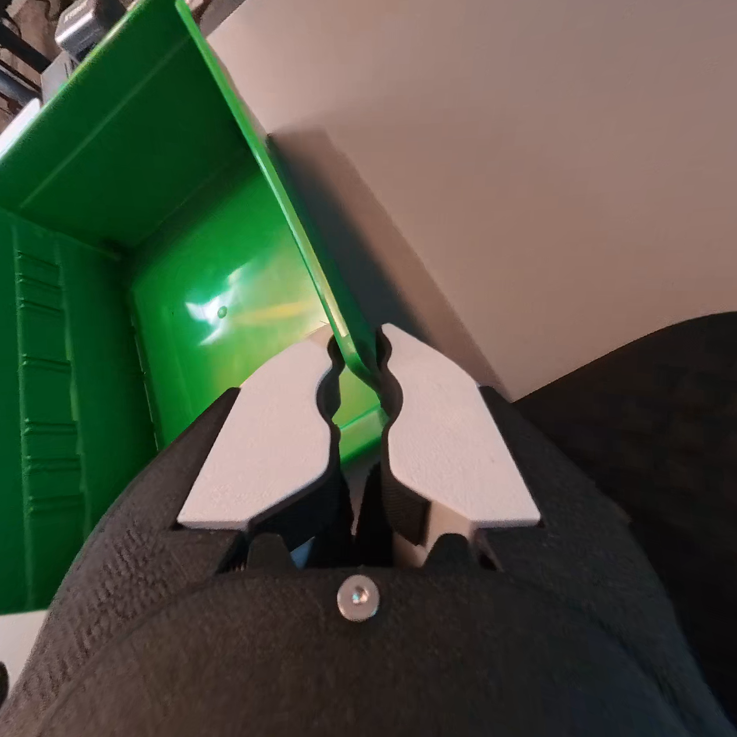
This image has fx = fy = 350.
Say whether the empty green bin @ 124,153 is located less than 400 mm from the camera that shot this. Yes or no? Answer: Yes.
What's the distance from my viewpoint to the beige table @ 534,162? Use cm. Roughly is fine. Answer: 20 cm.
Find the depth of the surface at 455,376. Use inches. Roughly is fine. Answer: 4 in.
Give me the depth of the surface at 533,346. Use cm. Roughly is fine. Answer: 18 cm.
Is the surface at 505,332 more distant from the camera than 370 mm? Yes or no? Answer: No.
